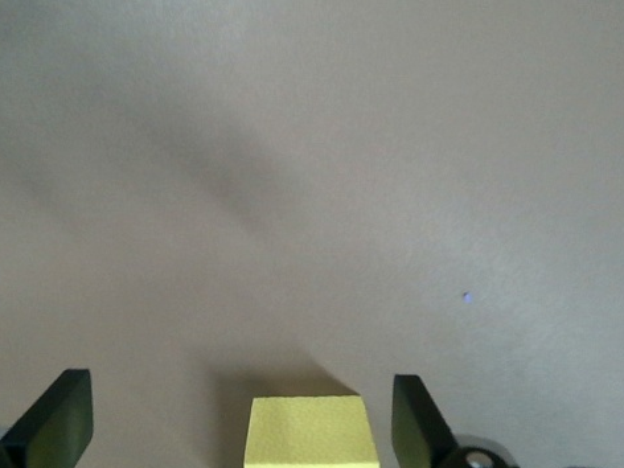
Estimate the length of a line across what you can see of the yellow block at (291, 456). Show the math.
Physical size ≈ 5.8 cm
Edge pixels: (245, 456), (377, 456)
Size in the image = 377 - 245 = 132 px
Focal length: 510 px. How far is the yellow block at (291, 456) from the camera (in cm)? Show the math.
Distance = focal length * physical size / size in the image = 510 * 5.8 / 132 = 22.4 cm
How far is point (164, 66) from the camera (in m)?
0.258
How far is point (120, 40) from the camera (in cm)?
25.7
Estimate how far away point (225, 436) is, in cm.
28.4
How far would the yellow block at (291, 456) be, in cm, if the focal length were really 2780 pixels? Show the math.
Distance = focal length * physical size / size in the image = 2780 * 5.8 / 132 = 122.2 cm
